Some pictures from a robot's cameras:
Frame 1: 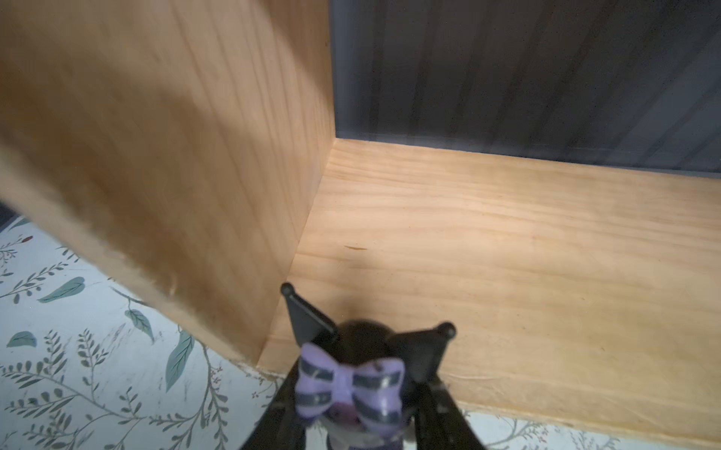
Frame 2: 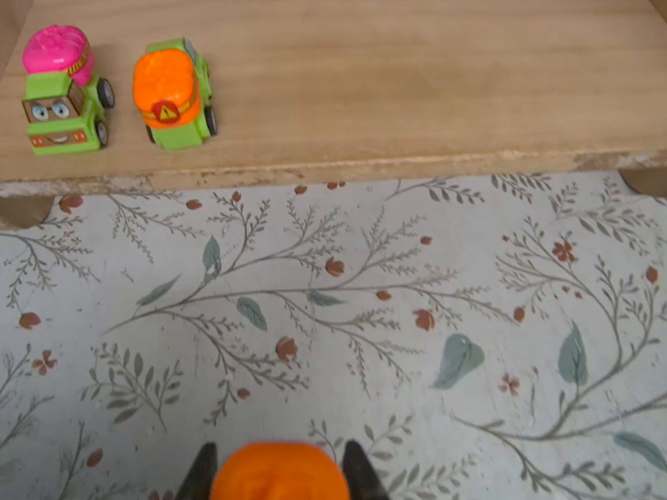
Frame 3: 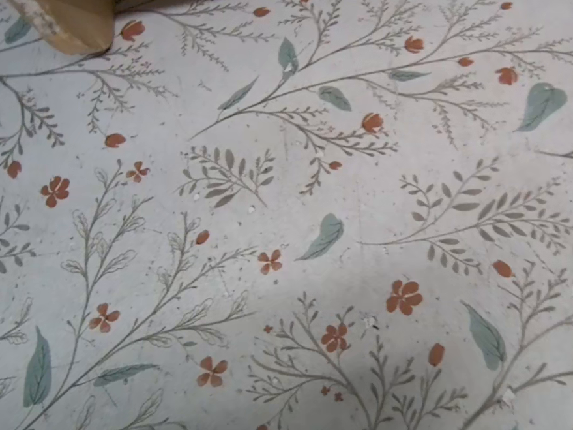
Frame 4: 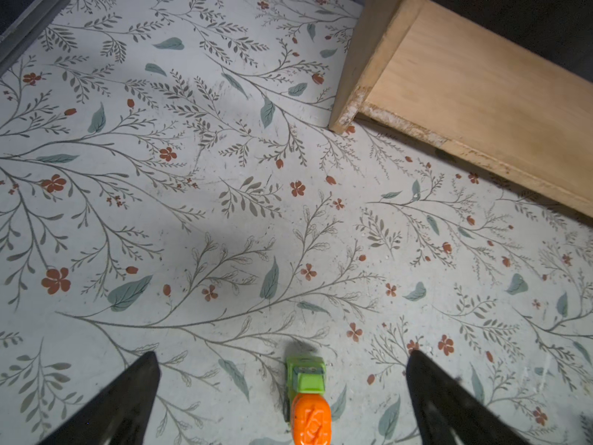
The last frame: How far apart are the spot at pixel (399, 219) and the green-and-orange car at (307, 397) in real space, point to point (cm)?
Approximately 18.8cm
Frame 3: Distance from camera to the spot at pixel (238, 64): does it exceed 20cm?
Yep
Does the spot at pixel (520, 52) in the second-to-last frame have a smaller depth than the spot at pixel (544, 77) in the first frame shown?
Yep
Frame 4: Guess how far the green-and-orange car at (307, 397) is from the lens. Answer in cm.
Approximately 16.8cm
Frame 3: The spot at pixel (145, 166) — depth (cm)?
Approximately 27.2cm
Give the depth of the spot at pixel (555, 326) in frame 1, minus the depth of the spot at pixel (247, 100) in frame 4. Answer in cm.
-12.9cm
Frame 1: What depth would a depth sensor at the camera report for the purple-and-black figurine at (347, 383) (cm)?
Approximately 6.6cm
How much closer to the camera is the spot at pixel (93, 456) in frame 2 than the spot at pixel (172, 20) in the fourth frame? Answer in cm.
10.8cm
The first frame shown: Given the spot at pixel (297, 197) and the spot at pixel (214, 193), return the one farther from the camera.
The spot at pixel (297, 197)
